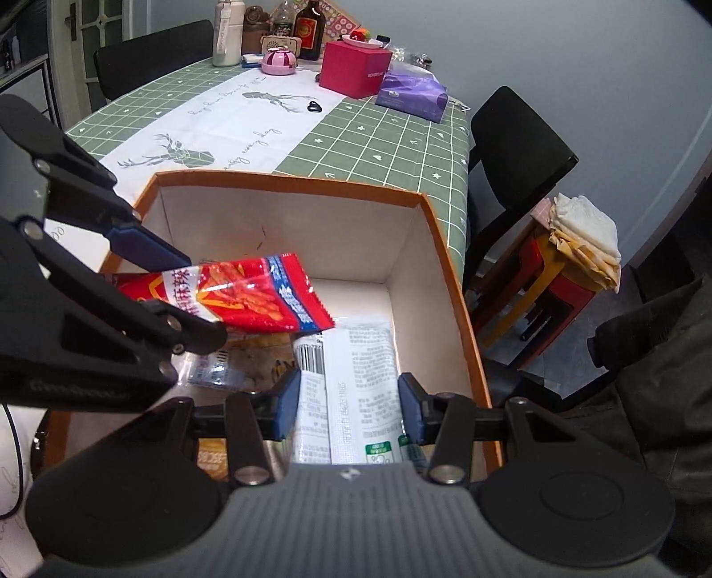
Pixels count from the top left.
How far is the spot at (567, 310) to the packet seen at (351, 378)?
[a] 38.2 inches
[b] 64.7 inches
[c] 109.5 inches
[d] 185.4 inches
[a]
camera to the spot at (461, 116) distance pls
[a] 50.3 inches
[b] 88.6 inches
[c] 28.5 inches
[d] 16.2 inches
[c]
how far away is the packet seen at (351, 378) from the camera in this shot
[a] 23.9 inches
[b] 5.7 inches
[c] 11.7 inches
[b]
